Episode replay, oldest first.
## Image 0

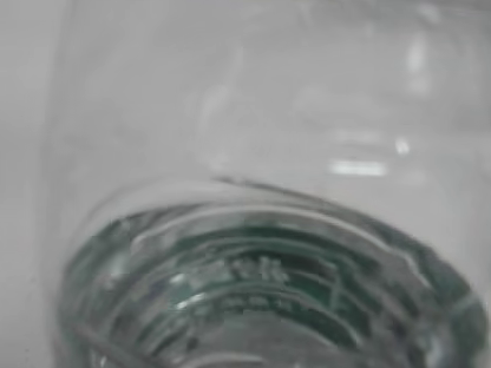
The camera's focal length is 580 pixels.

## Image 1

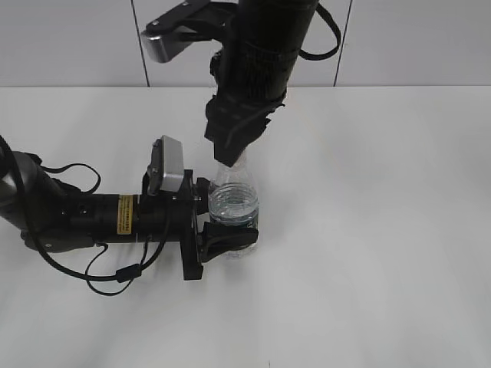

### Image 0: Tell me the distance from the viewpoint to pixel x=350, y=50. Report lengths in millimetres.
458 mm

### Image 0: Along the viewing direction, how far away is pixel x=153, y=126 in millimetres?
337 mm

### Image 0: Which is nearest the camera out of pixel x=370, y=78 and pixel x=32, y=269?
pixel x=32, y=269

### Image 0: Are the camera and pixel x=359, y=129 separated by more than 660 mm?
no

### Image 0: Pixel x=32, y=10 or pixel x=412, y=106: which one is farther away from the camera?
pixel x=32, y=10

